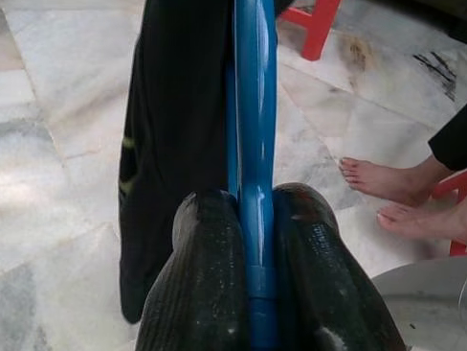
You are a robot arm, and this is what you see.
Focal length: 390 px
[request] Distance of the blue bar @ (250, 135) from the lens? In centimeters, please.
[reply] 9
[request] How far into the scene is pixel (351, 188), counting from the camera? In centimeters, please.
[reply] 104
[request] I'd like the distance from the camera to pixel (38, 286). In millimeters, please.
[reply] 735
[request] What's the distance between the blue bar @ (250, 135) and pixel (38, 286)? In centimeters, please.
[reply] 79
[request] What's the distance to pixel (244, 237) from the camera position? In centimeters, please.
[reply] 8
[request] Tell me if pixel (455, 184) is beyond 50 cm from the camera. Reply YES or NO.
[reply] YES
